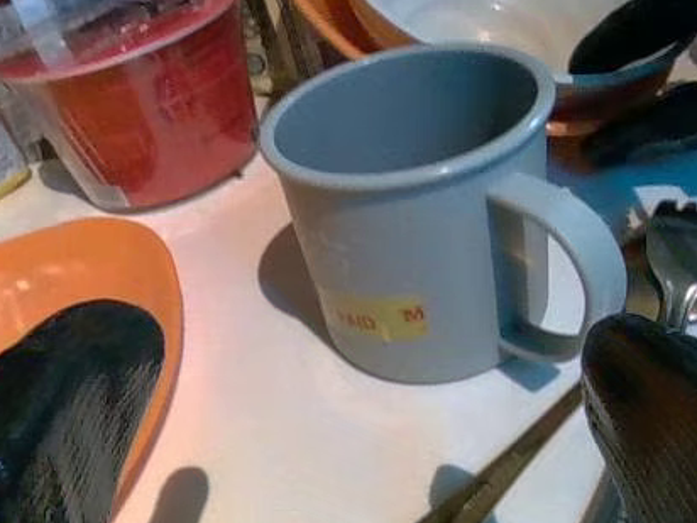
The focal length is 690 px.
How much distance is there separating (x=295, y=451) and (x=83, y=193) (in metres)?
0.23

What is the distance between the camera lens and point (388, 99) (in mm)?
231

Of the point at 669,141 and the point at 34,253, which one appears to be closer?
the point at 669,141

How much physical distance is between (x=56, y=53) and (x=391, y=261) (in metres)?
0.23

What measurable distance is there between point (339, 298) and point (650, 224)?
10.4 cm

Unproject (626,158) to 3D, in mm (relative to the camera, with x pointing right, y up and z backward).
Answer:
(106, 39, -267)

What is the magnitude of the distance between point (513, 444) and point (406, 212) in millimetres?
71

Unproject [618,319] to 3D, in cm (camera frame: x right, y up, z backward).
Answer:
(3.7, -0.8, -9.5)

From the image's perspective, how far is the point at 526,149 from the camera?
0.577 ft

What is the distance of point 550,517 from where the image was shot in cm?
17.1

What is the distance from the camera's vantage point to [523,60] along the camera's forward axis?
0.643 feet

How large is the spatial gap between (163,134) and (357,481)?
0.654ft

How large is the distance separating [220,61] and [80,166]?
0.287 feet

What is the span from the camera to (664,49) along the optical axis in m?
0.25

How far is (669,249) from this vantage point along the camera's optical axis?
8.57 inches

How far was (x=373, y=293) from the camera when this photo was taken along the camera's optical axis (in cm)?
19.4

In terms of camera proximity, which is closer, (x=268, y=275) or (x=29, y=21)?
(x=268, y=275)

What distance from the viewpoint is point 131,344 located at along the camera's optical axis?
0.288 feet

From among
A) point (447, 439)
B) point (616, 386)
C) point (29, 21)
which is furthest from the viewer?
point (29, 21)

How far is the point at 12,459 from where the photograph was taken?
6.0cm

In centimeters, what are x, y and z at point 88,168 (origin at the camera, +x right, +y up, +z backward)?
(-12.8, 4.6, -33.2)

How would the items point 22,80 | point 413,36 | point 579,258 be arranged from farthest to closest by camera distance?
point 22,80
point 413,36
point 579,258
